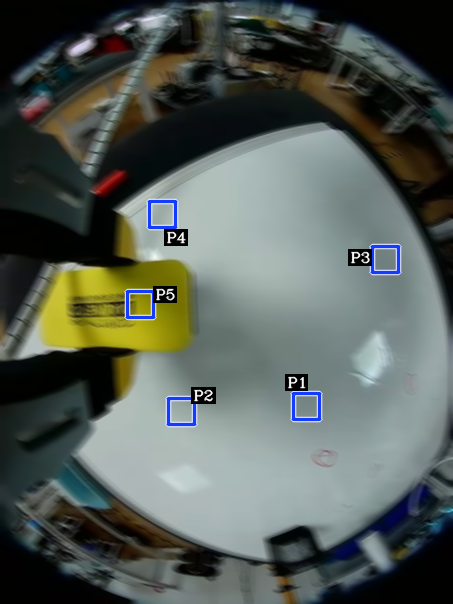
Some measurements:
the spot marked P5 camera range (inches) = 3.6
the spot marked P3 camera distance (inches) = 6.6
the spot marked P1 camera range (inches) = 6.4
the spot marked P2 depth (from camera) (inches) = 6.3
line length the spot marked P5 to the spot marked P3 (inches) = 9.8
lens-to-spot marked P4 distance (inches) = 6.4
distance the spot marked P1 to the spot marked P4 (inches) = 8.9
